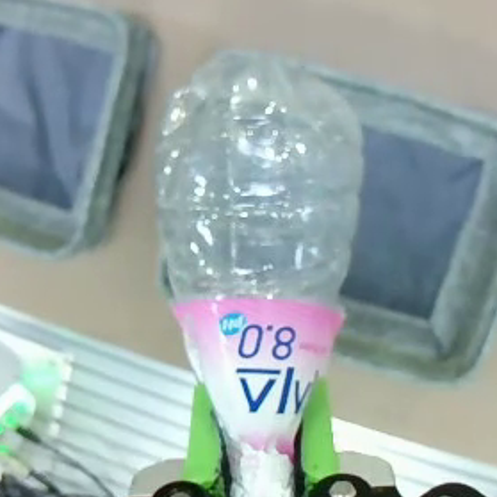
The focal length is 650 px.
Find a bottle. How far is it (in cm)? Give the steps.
Pixel: (260, 145)
Edges: (232, 439), (270, 59)
Size in pixels = sqrt((270 - 232)**2 + (439 - 59)**2) = 382 px
Real size ~ 7.8 cm
Distance = focal length * real size / size in pixels = 650 * 7.8 / 382 = 13.3 cm
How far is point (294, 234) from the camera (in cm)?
12.8
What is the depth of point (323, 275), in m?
0.130
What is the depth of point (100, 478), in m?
0.843
